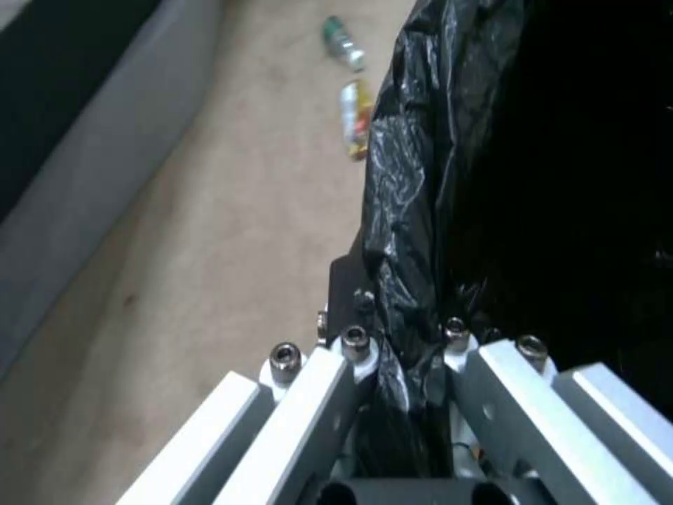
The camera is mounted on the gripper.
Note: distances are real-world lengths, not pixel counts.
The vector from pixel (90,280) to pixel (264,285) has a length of 31.9 cm.
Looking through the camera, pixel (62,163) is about 59.5 cm away.
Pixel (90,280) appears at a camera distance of 59.3 cm.
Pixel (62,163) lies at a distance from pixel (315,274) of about 47.3 cm.
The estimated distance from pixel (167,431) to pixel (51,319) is 29.1 cm.
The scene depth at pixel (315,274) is 54.7 cm.
